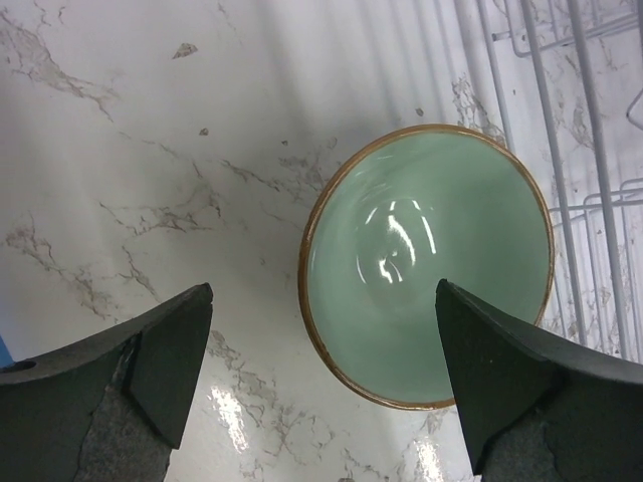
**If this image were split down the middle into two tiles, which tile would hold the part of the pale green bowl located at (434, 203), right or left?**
Right

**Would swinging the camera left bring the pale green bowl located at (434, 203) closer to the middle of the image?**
No

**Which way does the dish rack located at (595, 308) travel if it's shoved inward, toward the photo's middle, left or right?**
Left

